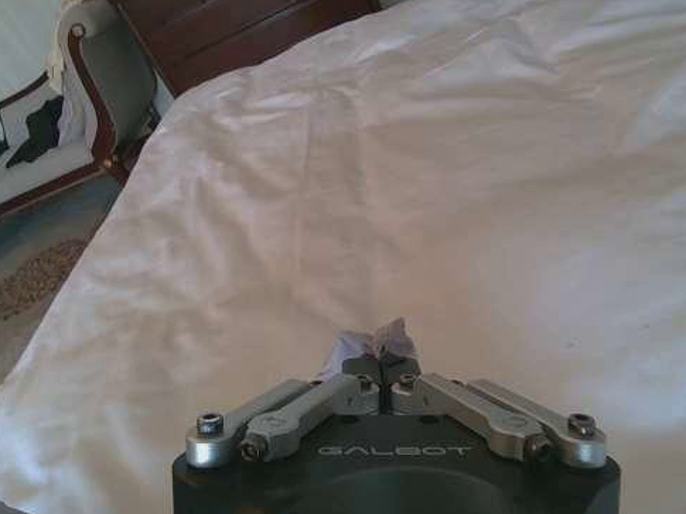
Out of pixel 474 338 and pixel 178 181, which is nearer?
pixel 474 338

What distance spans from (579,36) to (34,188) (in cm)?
289.8

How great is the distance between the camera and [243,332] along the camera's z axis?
1.781 ft

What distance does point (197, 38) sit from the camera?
8.929 feet

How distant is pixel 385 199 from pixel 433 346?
0.23m

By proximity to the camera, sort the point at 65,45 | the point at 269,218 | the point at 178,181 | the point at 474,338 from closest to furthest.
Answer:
1. the point at 474,338
2. the point at 269,218
3. the point at 178,181
4. the point at 65,45

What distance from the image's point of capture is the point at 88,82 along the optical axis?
2568mm

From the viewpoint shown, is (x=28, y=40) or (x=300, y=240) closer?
(x=300, y=240)

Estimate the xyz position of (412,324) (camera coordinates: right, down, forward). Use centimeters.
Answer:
(5.9, 5.6, 47.0)

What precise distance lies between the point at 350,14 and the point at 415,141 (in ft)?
7.18

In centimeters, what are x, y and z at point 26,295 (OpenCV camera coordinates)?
(-146.7, 17.9, 256.8)

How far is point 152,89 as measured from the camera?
321.3cm

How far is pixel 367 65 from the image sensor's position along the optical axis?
103.6 centimetres

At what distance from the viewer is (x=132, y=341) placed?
620mm

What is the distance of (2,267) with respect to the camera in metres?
2.99

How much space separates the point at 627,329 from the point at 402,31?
2.924 feet

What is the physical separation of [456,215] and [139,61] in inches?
118.00

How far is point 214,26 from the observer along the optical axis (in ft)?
8.81

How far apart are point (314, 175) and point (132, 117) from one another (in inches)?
98.86

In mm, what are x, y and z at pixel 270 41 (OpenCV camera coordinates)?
(-360, -1082, 2735)

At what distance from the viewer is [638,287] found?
397 millimetres

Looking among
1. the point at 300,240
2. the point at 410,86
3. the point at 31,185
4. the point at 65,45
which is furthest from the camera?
the point at 31,185

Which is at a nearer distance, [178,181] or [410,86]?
[410,86]
